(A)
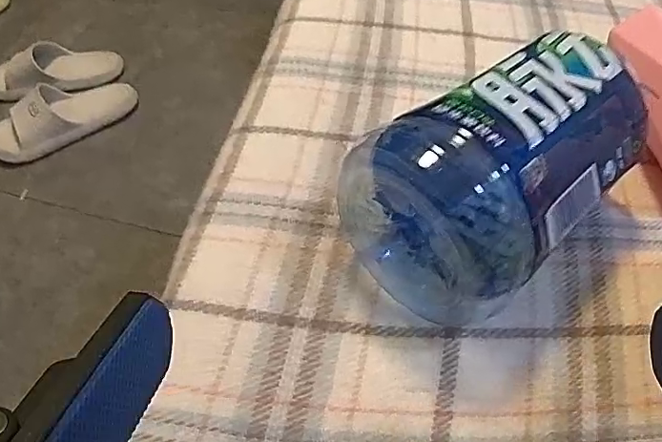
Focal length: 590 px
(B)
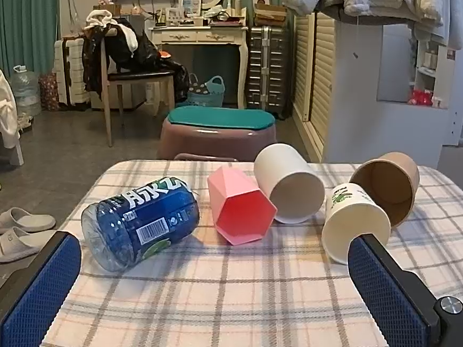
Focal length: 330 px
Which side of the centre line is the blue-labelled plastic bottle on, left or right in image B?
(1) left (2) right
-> 1
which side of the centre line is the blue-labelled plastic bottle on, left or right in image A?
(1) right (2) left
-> 1
